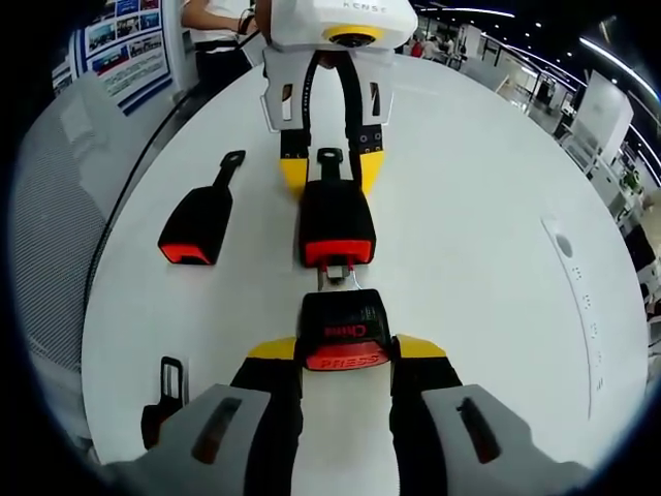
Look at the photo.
Please give distance of the surface at (427,198) from the surface at (292,217). -> 0.135 metres
Please give distance of the surface at (512,203) from the surface at (378,146). -> 0.212 metres
Please give distance of the surface at (416,193) from the surface at (258,198). -> 0.159 metres
